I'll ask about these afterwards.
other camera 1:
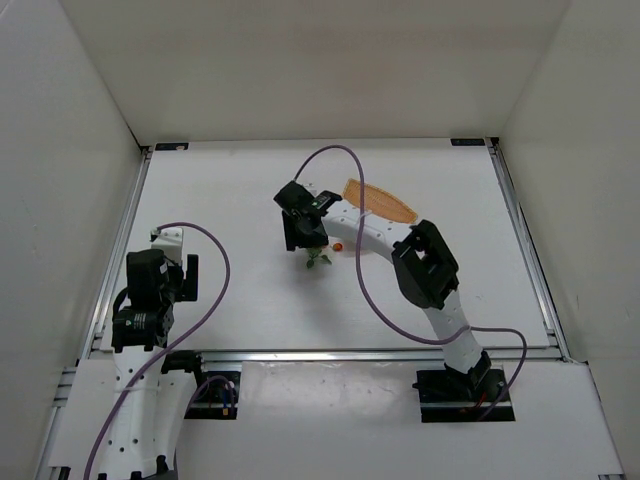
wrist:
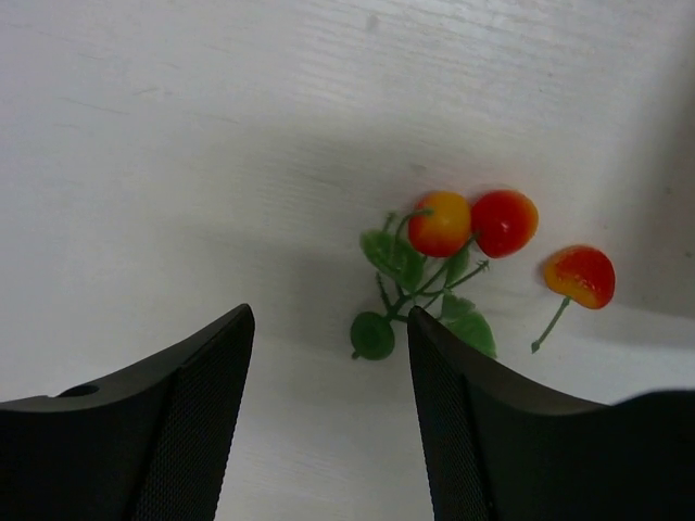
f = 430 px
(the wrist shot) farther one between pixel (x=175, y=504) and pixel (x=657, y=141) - pixel (x=657, y=141)
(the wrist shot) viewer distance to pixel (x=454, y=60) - 6 inches
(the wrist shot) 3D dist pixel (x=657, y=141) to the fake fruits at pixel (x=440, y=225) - 3 inches
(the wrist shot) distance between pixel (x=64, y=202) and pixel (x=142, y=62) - 3 inches
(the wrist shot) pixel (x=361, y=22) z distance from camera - 6 inches
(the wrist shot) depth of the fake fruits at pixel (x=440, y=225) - 6 inches
